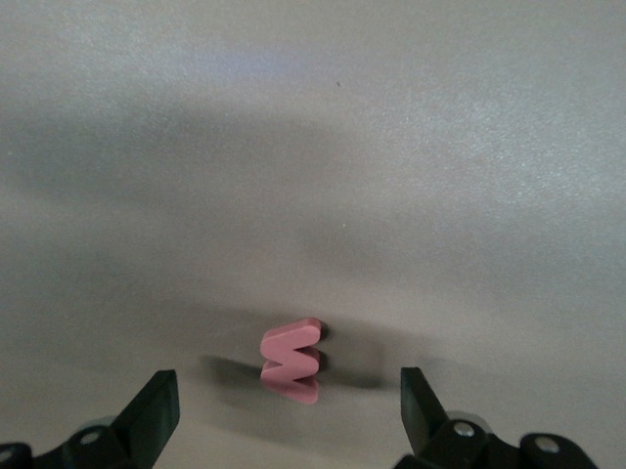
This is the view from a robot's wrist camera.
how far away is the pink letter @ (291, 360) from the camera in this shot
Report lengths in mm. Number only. 153
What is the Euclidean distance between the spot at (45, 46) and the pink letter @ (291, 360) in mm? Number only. 151
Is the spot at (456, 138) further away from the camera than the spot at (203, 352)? no
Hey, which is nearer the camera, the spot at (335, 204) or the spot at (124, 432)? spot at (124, 432)
